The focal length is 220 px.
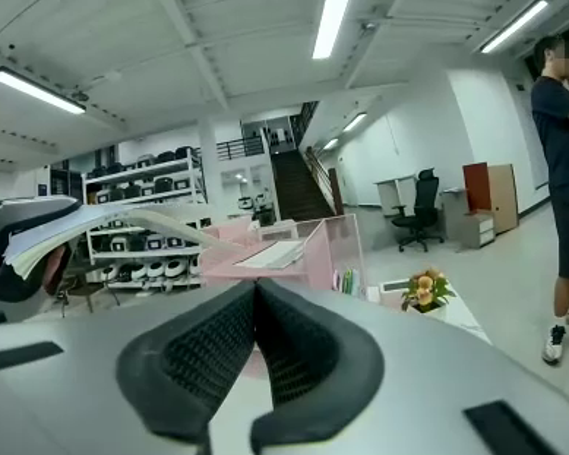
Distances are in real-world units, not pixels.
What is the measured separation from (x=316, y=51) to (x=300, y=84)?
4.815 feet

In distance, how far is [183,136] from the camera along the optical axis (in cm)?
440.4

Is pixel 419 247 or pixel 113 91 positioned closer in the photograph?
pixel 113 91

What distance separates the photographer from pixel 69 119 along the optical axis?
88.55 inches

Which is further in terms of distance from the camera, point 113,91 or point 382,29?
point 113,91

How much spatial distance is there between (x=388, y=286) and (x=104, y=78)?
2723 mm

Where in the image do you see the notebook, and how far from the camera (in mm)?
(73, 224), 131 mm

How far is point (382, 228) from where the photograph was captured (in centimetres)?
407.3

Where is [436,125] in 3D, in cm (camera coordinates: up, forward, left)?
(144.1, 286.9, -242.7)

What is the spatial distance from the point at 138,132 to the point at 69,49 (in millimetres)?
1934

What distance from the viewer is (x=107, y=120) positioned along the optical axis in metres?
2.476

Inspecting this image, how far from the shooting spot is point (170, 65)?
1869 millimetres

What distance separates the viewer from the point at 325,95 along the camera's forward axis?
10.243 feet

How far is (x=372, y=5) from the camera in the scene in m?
1.476

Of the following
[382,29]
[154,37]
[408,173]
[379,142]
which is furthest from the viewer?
[379,142]

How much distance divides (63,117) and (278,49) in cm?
348.2

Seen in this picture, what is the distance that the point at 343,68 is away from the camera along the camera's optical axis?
2733 millimetres

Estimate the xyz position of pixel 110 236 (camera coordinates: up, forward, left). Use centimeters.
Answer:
(-28.1, 294.3, 271.3)
